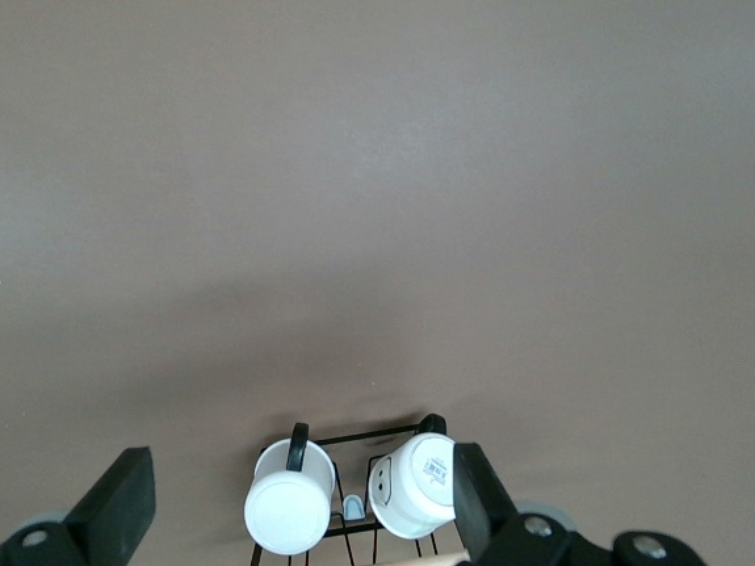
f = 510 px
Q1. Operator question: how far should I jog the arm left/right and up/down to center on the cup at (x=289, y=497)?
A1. left 3.5 cm and down 21.1 cm

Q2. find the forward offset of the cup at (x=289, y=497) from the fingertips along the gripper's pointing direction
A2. 32.7 cm

